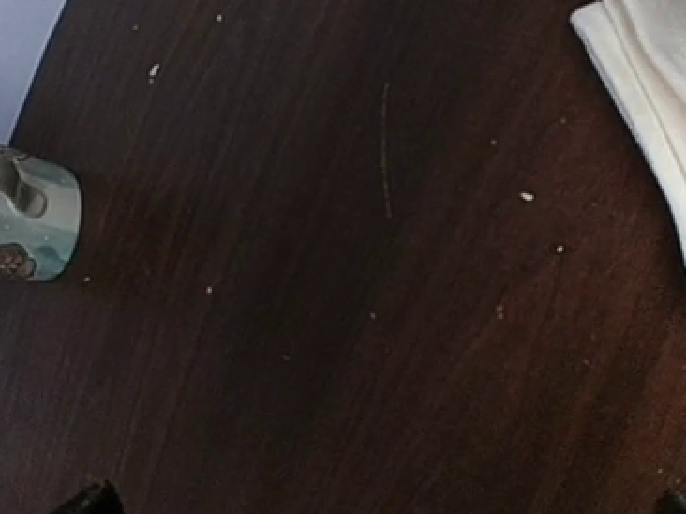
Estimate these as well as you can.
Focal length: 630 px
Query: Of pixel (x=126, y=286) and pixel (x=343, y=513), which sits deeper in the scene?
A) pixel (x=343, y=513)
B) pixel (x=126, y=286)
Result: B
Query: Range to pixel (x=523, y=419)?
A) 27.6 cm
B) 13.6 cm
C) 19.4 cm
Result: C
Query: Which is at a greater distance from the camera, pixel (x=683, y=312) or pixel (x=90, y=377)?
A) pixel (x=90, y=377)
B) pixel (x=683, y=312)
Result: A
